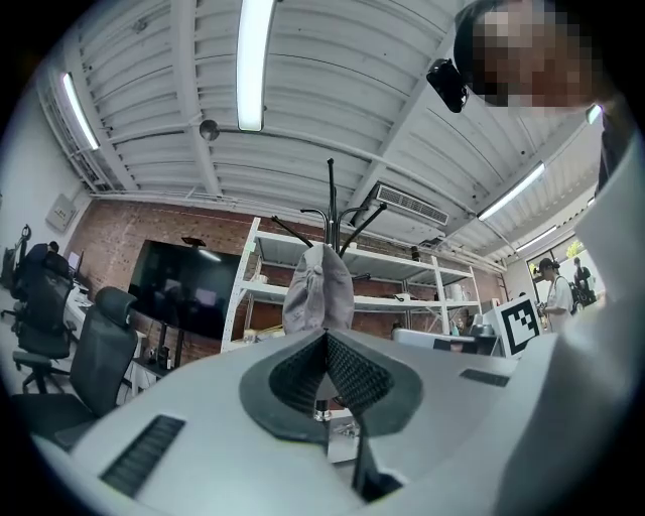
> In this photo, does pixel (316, 153) lie less than 82cm from the point the shot was taken from?
no
> Point to any cap, then give the depth in cm.
(319, 292), 23.9cm
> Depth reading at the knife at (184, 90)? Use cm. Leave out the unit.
not in the image
> What's the distance from my viewpoint to pixel (336, 117)? Use cm. Leave out the unit.
113.3
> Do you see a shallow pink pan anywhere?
no
